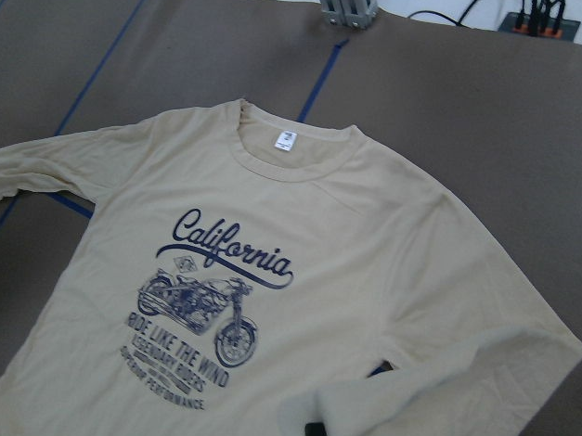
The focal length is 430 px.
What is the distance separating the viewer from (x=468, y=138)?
18.16 inches

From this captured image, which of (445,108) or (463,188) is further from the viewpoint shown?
(445,108)

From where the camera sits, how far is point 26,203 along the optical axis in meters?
0.661

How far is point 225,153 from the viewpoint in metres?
0.565

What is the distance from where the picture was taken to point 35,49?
0.802m

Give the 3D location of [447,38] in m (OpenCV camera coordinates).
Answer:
(0.188, -0.215, 0.512)

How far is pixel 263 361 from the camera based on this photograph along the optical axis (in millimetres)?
441

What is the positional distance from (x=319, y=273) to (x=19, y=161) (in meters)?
0.534

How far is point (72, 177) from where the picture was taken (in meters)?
0.638

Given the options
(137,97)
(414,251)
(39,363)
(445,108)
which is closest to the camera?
(414,251)

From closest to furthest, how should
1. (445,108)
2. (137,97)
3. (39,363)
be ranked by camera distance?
(445,108) → (39,363) → (137,97)

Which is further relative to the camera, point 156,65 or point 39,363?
point 156,65

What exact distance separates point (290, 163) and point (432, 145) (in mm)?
166

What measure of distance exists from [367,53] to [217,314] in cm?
36.9

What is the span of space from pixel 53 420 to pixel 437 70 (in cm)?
61.3

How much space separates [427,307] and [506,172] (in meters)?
0.162

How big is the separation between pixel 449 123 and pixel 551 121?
9.9 cm

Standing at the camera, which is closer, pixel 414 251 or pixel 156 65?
pixel 414 251

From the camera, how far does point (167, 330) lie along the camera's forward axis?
49.6 centimetres

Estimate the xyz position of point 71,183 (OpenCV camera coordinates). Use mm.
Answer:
(-325, -52, 638)

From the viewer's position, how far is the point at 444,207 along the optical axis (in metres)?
0.442

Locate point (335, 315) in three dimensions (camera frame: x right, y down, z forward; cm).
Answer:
(4.5, 9.9, 43.2)

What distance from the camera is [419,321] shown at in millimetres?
405
